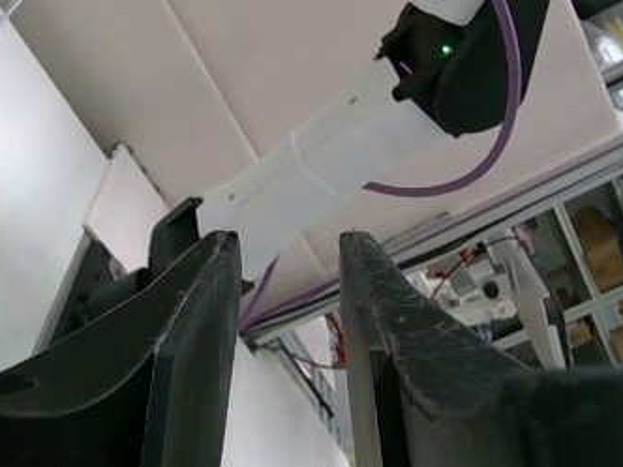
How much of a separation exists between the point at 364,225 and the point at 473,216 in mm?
133

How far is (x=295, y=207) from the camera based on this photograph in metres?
0.536

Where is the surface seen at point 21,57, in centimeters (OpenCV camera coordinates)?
(-29.1, -17.7, 72.2)

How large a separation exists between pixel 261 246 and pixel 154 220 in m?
0.322

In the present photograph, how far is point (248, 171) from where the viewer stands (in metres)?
0.555

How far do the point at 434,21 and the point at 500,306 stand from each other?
685mm

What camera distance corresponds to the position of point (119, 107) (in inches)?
32.75

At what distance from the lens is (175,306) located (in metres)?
0.101

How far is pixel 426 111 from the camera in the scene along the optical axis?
1.571ft

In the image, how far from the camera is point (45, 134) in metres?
0.703

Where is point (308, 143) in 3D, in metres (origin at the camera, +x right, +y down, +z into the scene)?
(-0.002, -0.064, 0.518)

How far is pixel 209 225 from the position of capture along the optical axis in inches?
22.17

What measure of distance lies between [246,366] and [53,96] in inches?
16.03

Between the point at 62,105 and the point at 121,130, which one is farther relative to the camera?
the point at 121,130

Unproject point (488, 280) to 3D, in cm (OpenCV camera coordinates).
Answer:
(25.6, 6.6, 107.1)

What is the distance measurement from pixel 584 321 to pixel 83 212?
3647 mm

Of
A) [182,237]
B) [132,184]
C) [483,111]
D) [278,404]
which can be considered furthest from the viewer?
[278,404]

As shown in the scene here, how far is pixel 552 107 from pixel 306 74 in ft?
0.944

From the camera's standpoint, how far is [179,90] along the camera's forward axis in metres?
0.827

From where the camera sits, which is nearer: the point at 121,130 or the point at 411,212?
the point at 121,130

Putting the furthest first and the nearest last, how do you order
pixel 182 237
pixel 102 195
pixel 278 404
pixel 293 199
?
pixel 278 404 > pixel 102 195 > pixel 182 237 > pixel 293 199

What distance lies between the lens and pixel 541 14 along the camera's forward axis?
0.433 metres

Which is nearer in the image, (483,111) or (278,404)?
(483,111)
